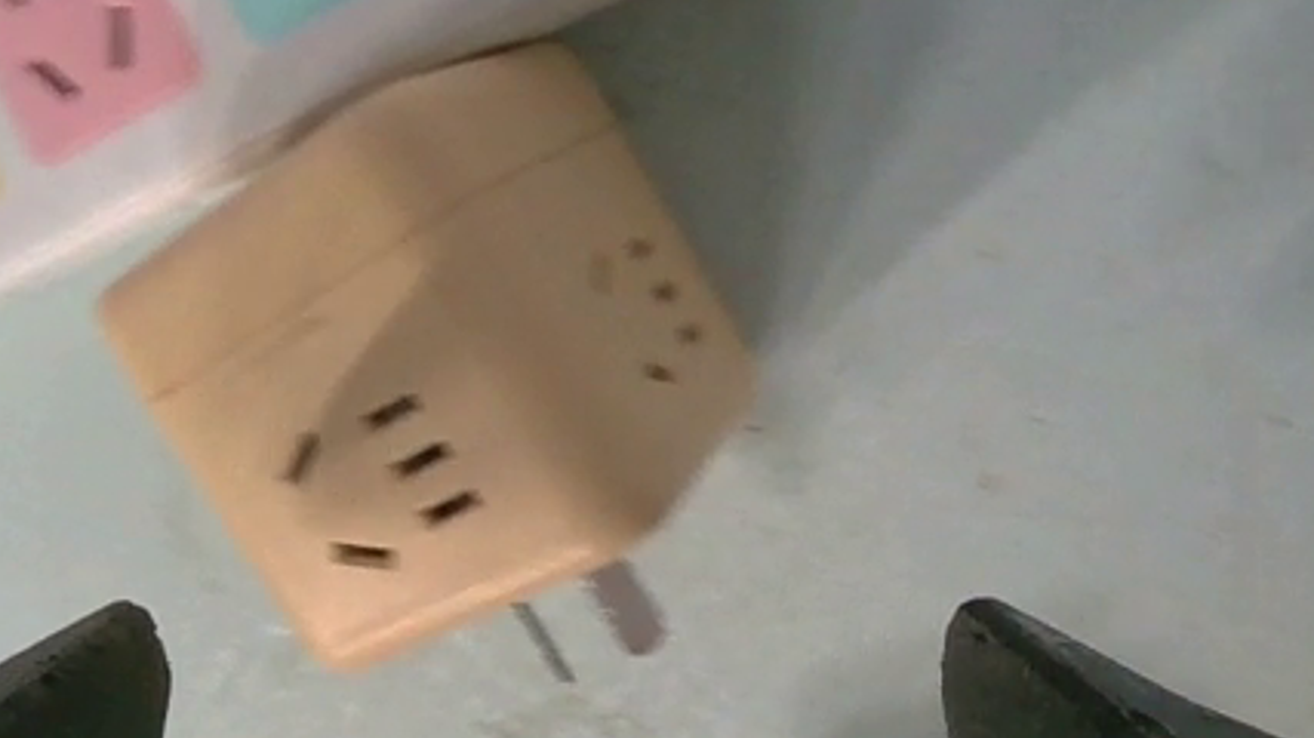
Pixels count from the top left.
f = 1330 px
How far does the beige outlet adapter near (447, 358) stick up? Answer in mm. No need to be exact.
57
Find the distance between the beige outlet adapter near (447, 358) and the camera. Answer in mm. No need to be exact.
145
